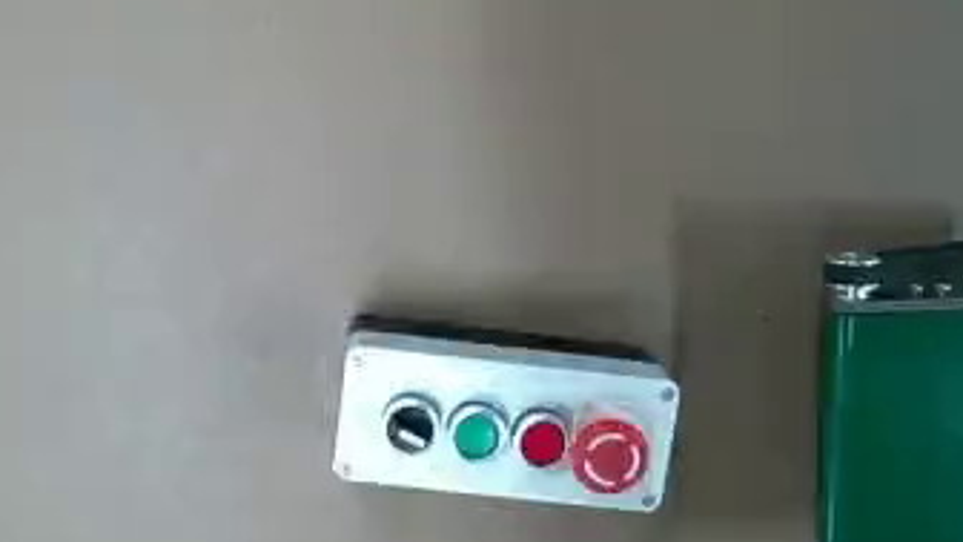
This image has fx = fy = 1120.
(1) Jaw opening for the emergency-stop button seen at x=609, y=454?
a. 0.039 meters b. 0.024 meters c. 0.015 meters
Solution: a
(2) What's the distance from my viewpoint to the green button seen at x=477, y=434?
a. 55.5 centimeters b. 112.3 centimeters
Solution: a
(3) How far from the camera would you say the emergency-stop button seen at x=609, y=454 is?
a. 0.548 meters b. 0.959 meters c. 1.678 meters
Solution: a
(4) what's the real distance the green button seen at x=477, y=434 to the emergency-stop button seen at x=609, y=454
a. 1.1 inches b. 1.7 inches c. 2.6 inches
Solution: c
